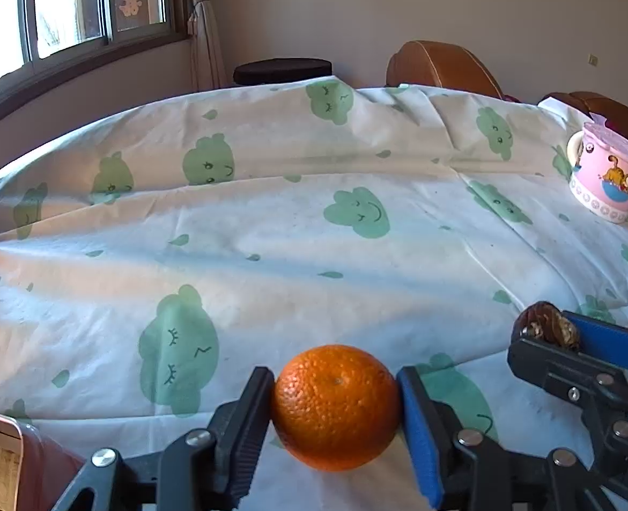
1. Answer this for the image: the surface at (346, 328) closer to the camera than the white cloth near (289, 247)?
Yes.
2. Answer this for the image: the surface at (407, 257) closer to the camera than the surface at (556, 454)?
No.
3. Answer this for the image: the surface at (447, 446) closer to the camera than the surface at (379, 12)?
Yes.
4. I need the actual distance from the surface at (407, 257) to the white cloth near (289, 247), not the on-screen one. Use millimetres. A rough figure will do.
71
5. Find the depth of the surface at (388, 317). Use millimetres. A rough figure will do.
157
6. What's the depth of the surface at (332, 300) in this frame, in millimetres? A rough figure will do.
165
